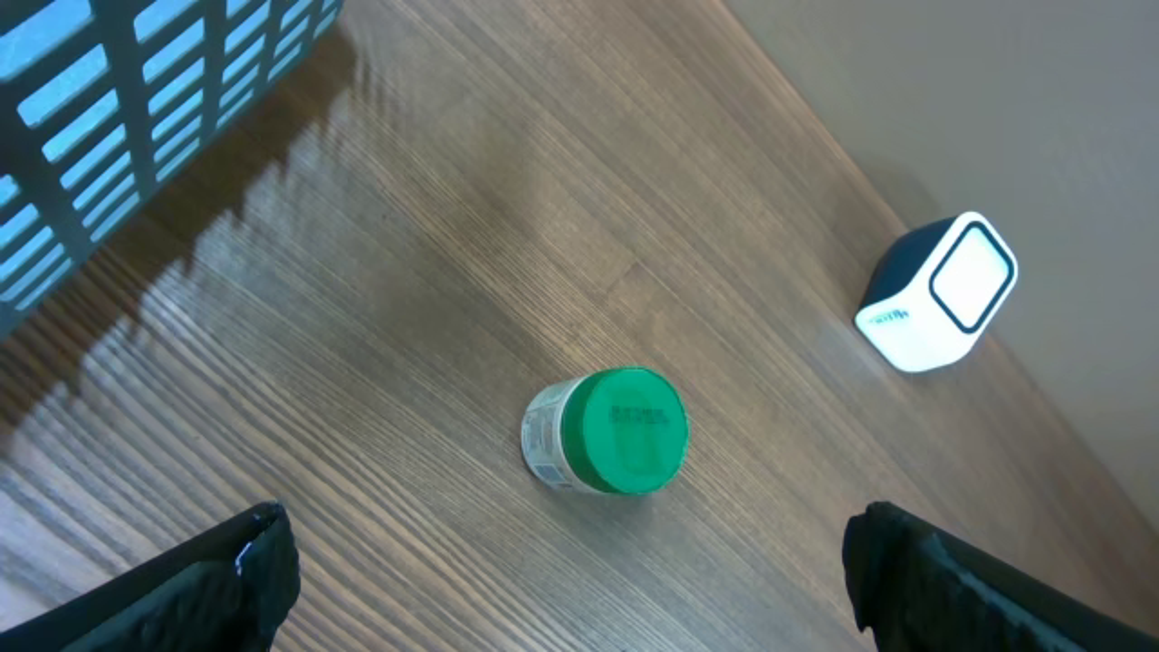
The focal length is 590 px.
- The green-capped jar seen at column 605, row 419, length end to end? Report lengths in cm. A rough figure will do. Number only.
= 10
